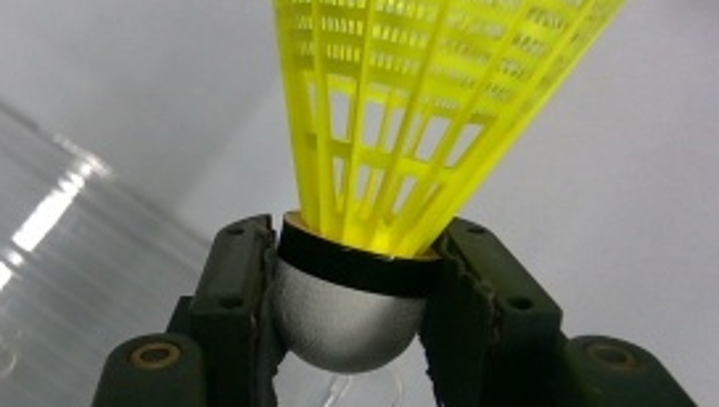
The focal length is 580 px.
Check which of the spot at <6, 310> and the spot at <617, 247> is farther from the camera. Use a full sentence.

In this photo, of the spot at <6, 310> and the spot at <617, 247>, the more distant one is the spot at <617, 247>.

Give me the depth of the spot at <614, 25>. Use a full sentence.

In this image, the depth of the spot at <614, 25> is roughly 31.3 cm.

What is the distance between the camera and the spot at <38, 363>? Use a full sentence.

In camera coordinates, the spot at <38, 363> has a depth of 21.6 cm.

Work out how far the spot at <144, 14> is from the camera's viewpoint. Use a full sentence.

Along the camera's viewing axis, the spot at <144, 14> is 25.6 cm out.

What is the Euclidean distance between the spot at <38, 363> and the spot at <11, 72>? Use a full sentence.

The straight-line distance between the spot at <38, 363> and the spot at <11, 72> is 12.5 cm.

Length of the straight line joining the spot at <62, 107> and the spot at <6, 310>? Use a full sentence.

The Euclidean distance from the spot at <62, 107> to the spot at <6, 310> measures 9.0 cm.

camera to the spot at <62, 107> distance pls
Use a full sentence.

The spot at <62, 107> has a depth from the camera of 23.9 cm.

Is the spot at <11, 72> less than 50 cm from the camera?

Yes.

